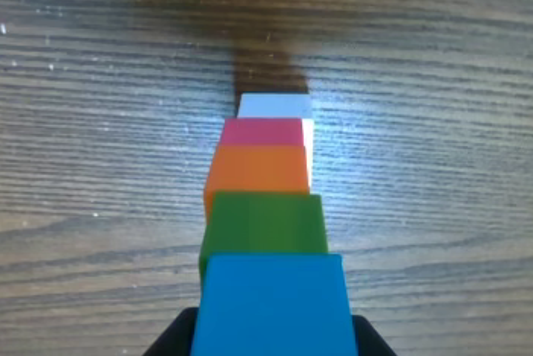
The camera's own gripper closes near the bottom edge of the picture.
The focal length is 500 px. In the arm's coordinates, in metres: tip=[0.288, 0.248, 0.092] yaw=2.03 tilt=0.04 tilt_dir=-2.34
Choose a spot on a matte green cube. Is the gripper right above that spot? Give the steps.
Matte green cube: pixel (264, 225)
Spot straight below the gripper: (272, 341)
Offset right in the picture ≈ -0.002 m
Offset up in the picture ≈ 0.018 m
Picture right, in the arm's axes = (cos(yaw), sin(yaw)) = (cos(2.03), sin(2.03)) = (-0.443, 0.896)
Picture up, in the arm's axes = (-sin(yaw), cos(yaw)) = (-0.896, -0.443)
Move = offset right · picture right + offset up · picture up = -0.002 · (-0.443, 0.896) + 0.018 · (-0.896, -0.443) = (-0.015, -0.010) m
Goal = tip + move = (0.288, 0.248) + (-0.015, -0.010) = (0.273, 0.238) m
Distance to move = √((-0.015)² + (-0.010)²) = 0.018 m
Lined up (within 0.02 m)? 0.018 < 0.02, so yes
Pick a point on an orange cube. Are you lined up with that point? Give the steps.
Orange cube: pixel (261, 171)
Spot straight below the gripper: (272, 341)
Offset right in the picture ≈ -0.005 m
Offset up in the picture ≈ 0.020 m
Picture right, in the arm's axes = (cos(yaw), sin(yaw)) = (cos(2.03), sin(2.03)) = (-0.443, 0.896)
Picture up, in the arm's axes = (-sin(yaw), cos(yaw)) = (-0.896, -0.443)
Move = offset right · picture right + offset up · picture up = -0.005 · (-0.443, 0.896) + 0.020 · (-0.896, -0.443) = (-0.016, -0.013) m
Goal = tip + move = (0.288, 0.248) + (-0.016, -0.013) = (0.272, 0.235) m
Distance to move = √((-0.016)² + (-0.013)²) = 0.021 m
Lined up (within 0.02 m)? 0.021 ≥ 0.02, so no
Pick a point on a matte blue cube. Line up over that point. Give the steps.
Matte blue cube: pixel (274, 308)
Spot straight below the gripper: (272, 341)
Offset right in the picture ≈ 0.000 m
Offset up in the picture ≈ 0.018 m
Picture right, in the arm's axes = (cos(yaw), sin(yaw)) = (cos(2.03), sin(2.03)) = (-0.443, 0.896)
Picture up, in the arm's axes = (-sin(yaw), cos(yaw)) = (-0.896, -0.443)
Move = offset right · picture right + offset up · picture up = 0.000 · (-0.443, 0.896) + 0.018 · (-0.896, -0.443) = (-0.016, -0.008) m
Goal = tip + move = (0.288, 0.248) + (-0.016, -0.008) = (0.272, 0.240) m
Distance to move = √((-0.016)² + (-0.008)²) = 0.018 m
Lined up to begin with (within 0.02 m)? 0.018 < 0.02, so yes
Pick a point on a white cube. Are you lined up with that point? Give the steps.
White cube: pixel (274, 105)
Spot straight below the gripper: (272, 341)
Offset right in the picture ≈ -0.003 m
Offset up in the picture ≈ 0.019 m
Picture right, in the arm's axes = (cos(yaw), sin(yaw)) = (cos(2.03), sin(2.03)) = (-0.443, 0.896)
Picture up, in the arm's axes = (-sin(yaw), cos(yaw)) = (-0.896, -0.443)
Move = offset right · picture right + offset up · picture up = -0.003 · (-0.443, 0.896) + 0.019 · (-0.896, -0.443) = (-0.016, -0.011) m
Goal = tip + move = (0.288, 0.248) + (-0.016, -0.011) = (0.272, 0.237) m
Distance to move = √((-0.016)² + (-0.011)²) = 0.019 m
Lined up (within 0.02 m)? 0.019 < 0.02, so yes
